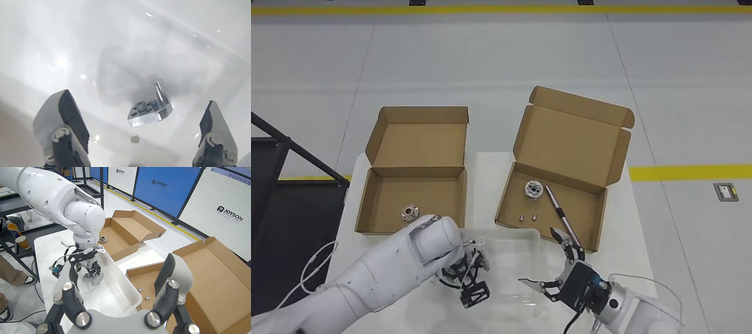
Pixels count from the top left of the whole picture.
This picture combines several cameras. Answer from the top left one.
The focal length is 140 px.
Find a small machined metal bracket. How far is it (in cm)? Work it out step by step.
Pixel: (148, 111)
Endpoints: (136, 126), (166, 94)
Size in the image = √((166 − 136)² + (126 − 94)²) = 44 px
True size ≈ 4.4 cm
Depth = focal length × true size / size in the image = 140 × 4.4 / 44 = 14.0 cm
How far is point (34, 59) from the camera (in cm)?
14.5
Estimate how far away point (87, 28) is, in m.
0.125
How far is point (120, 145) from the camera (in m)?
0.179
